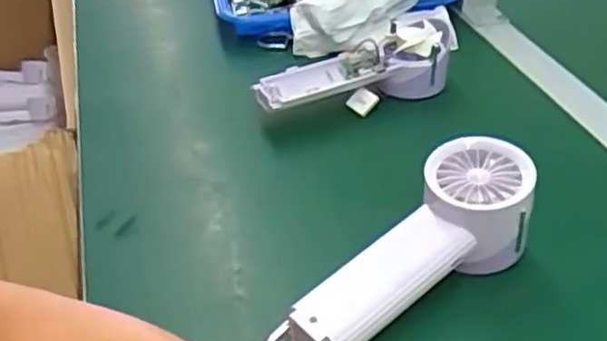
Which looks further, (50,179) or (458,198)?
(50,179)

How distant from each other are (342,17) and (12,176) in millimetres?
332

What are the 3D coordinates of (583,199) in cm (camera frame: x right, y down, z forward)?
(20.2, 2.1, 50.6)

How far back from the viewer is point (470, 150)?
0.436 meters

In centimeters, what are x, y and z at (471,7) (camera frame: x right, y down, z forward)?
(17.4, -16.9, 72.4)

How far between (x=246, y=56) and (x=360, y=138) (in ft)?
0.603

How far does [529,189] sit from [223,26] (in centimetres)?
40.9

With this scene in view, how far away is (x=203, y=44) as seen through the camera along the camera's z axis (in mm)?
753

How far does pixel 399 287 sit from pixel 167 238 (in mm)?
171

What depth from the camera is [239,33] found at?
27.59 inches

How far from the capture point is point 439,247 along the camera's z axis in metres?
0.401

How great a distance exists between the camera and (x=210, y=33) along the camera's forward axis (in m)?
0.759

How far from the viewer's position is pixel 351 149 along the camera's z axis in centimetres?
57.5

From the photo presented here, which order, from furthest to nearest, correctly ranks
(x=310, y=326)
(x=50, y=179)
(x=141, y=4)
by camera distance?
(x=141, y=4)
(x=50, y=179)
(x=310, y=326)

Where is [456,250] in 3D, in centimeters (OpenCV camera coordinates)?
(8.8, 4.6, 39.9)

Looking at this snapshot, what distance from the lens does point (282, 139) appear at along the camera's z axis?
56.7 cm

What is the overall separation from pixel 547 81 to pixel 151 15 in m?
0.452

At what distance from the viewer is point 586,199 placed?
0.504m

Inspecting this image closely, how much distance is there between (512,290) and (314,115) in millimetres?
222

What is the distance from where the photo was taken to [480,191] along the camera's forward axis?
415mm

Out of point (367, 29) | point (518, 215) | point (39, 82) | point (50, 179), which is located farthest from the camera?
point (39, 82)

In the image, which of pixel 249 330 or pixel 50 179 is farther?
pixel 50 179

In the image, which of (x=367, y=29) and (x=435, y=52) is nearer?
(x=435, y=52)
